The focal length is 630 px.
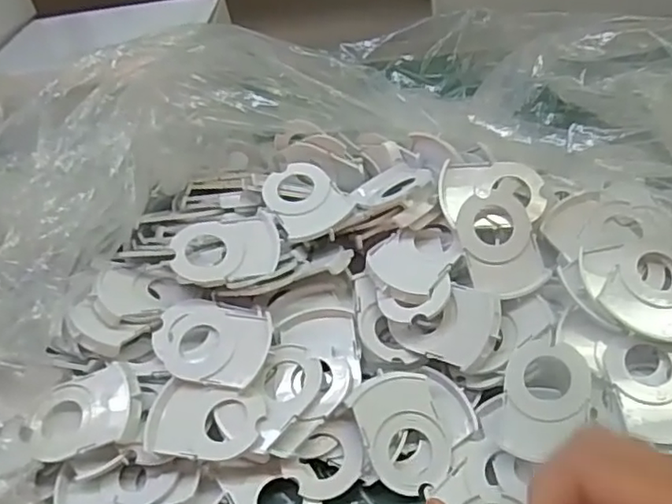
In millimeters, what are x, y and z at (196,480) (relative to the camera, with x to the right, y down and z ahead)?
(-91, 150, 414)

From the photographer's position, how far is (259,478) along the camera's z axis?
1.348ft

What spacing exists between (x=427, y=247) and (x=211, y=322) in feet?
0.55

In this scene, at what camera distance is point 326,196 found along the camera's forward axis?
498 mm

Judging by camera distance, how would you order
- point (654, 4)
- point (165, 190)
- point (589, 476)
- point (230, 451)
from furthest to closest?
point (654, 4) > point (165, 190) > point (230, 451) > point (589, 476)

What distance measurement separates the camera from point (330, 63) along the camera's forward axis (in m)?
0.53

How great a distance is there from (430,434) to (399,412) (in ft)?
0.08

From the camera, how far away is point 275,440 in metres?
0.40

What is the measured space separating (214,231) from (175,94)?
11.6cm

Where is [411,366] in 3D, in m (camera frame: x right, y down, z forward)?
(0.053, 0.081, 0.437)

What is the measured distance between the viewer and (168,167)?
582mm

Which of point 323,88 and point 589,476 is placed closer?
point 589,476

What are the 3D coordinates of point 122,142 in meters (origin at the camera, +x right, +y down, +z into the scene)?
(-0.150, -0.077, 0.455)

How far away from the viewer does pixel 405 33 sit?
0.64 m

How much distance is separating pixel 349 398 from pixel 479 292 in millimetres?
115

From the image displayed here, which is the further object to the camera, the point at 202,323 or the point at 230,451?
the point at 202,323

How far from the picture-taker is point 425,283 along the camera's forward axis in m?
0.44

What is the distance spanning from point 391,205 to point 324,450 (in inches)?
7.24

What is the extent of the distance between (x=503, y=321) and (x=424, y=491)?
127mm

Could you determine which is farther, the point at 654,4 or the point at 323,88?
the point at 654,4

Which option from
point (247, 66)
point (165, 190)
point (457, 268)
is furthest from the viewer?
point (165, 190)

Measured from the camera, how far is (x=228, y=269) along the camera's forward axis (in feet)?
1.53

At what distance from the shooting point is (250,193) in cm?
53.0
